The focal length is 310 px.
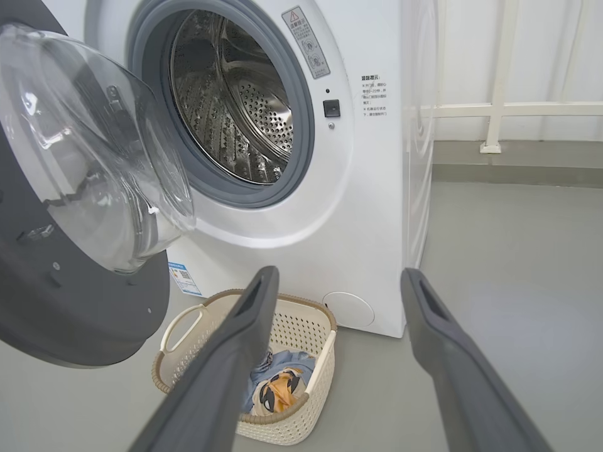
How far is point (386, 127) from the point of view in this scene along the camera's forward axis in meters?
0.37

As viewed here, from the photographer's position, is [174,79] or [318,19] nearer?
[318,19]

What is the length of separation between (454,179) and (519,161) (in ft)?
0.70

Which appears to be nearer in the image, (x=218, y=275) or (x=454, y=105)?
(x=218, y=275)

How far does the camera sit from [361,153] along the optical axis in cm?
40.0

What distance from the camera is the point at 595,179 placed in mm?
870

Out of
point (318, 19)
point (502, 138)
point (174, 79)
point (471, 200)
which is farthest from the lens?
point (502, 138)

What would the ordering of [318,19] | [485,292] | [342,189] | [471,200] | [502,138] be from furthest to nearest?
[502,138] → [471,200] → [485,292] → [342,189] → [318,19]

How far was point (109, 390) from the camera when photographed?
0.65m

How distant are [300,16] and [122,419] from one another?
71.2 centimetres

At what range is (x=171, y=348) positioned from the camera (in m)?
0.55

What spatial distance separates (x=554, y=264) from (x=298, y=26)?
0.74m

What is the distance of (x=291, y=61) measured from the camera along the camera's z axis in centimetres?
38.9

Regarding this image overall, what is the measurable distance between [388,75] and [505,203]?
2.614ft

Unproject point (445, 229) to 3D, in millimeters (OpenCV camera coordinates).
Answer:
(409, 10, 862)

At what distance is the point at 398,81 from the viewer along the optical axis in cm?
33.4

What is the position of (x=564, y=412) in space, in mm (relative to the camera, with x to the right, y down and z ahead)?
(397, 284, 430)

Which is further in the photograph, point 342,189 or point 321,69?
point 342,189

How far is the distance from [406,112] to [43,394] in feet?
2.86

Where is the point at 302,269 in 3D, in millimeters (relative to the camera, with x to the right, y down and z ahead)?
(1, 80, 581)

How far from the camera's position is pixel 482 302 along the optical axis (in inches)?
24.87

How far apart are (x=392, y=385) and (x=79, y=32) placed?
28.90 inches

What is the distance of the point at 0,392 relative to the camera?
69.3 centimetres
